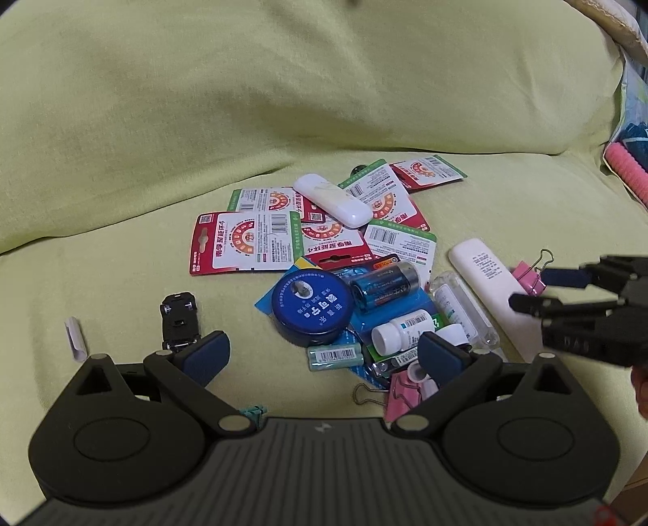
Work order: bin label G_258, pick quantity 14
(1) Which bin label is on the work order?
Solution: G_258
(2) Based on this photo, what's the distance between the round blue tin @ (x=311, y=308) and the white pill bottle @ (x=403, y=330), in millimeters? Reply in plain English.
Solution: Best guess: 75 millimetres.
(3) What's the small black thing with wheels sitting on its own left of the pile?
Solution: A toy car
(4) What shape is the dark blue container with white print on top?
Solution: It's round, like a short disc.
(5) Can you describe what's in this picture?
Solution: A black gripper faces a pale green fabric-covered seat with a pile of small items on it, including red and white packets, batteries, bottles, binder clips and a toy car.
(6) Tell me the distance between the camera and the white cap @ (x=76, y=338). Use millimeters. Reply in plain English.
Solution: It's roughly 210 millimetres from the lens.
